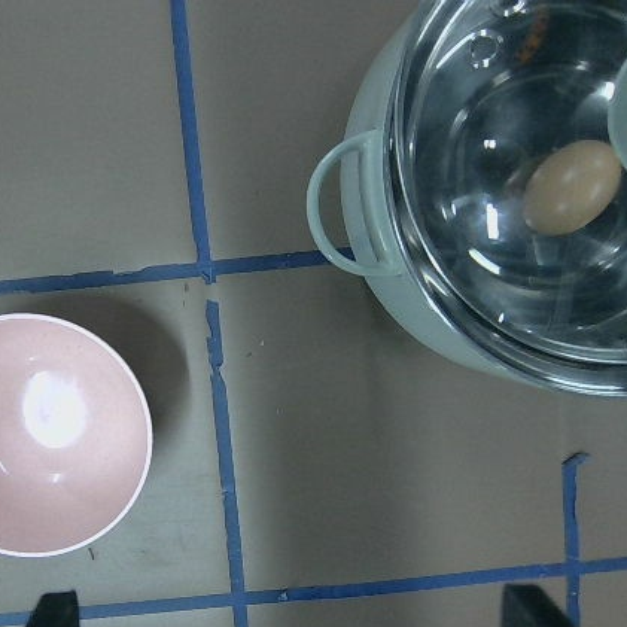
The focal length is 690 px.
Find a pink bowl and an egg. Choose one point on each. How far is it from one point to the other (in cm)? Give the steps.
Pink bowl: at (27, 423), depth ≈ 46.9 cm
Egg: at (574, 185), depth ≈ 38.2 cm
Offset in the image plane ≈ 35.7 cm
Depth offset = 46.9 − 38.2 = 8.7 cm
Total distance = √(offset in the image plane² + depth offset²) = √(35.7² + 8.7²) = 36.7 cm
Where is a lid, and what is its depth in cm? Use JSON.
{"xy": [553, 231], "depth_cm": 40.6}
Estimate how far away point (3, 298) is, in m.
0.467
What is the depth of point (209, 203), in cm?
45.7
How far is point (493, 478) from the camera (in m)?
0.482
